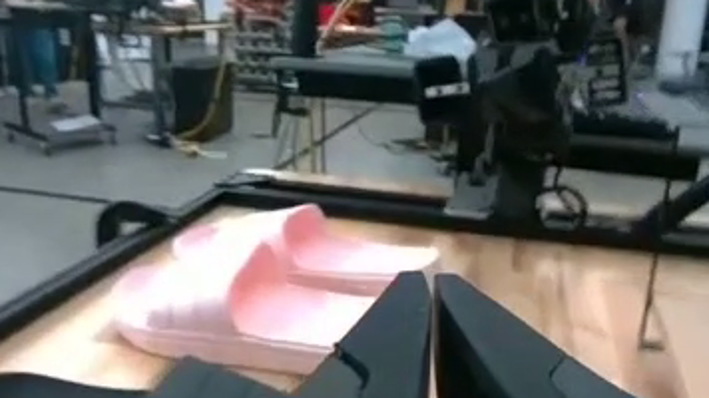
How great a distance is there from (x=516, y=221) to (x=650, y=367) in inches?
10.06

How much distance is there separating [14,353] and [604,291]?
440 mm

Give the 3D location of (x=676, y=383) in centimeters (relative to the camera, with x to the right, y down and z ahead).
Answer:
(20.6, 11.8, 40.9)

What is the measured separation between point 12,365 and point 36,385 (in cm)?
8.1

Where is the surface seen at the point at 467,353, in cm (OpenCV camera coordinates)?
(1.4, 1.9, 7.9)

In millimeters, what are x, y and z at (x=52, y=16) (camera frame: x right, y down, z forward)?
(-1717, -1040, 3680)

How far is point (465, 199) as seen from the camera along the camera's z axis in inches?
27.16

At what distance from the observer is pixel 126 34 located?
374.4cm

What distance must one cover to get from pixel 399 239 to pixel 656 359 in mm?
255

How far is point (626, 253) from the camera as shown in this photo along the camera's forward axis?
1.978ft

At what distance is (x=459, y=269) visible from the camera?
1.843ft

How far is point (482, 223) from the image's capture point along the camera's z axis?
64.9 cm

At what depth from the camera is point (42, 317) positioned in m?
0.468

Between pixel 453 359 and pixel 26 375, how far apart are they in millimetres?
340

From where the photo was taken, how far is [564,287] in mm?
533

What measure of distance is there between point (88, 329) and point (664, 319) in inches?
16.68

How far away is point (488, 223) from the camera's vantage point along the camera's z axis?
652mm

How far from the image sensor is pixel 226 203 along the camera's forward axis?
70.8 cm

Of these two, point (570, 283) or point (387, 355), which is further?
point (570, 283)
